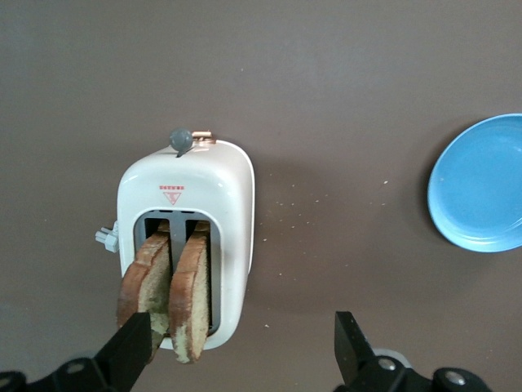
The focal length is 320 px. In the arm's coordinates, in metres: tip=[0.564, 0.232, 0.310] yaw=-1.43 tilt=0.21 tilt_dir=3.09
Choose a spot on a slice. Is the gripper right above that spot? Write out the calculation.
Slice: pixel (189, 309)
Spot straight below the gripper: (264, 179)
Error right in the image: about -0.055 m
Error up in the image: about -0.055 m
Image right, in the arm's axes = (cos(yaw), sin(yaw)) = (cos(-1.43), sin(-1.43)) = (0.140, -0.990)
Image up, in the arm's axes = (-sin(yaw), cos(yaw)) = (0.990, 0.140)
Move = error right * image right + error up * image up = -0.055 * (0.140, -0.990) + (-0.055) * (0.990, 0.140) = (-0.062, 0.047) m
Goal = tip + move = (0.564, 0.232) + (-0.062, 0.047) = (0.502, 0.279) m
Length of the move = sqrt((-0.062)^2 + 0.047^2) = 0.078 m
Lined up (within 0.02 m)? 0.078 >= 0.02, so no
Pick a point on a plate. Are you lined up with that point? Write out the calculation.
Plate: pixel (475, 180)
Spot straight below the gripper: (264, 179)
Error right in the image: about 0.304 m
Error up in the image: about -0.006 m
Image right, in the arm's axes = (cos(yaw), sin(yaw)) = (cos(-1.43), sin(-1.43)) = (0.140, -0.990)
Image up, in the arm's axes = (-sin(yaw), cos(yaw)) = (0.990, 0.140)
Move = error right * image right + error up * image up = 0.304 * (0.140, -0.990) + (-0.006) * (0.990, 0.140) = (0.037, -0.302) m
Goal = tip + move = (0.564, 0.232) + (0.037, -0.302) = (0.601, -0.070) m
Length of the move = sqrt(0.037^2 + (-0.302)^2) = 0.304 m
Lined up (within 0.02 m)? 0.304 >= 0.02, so no
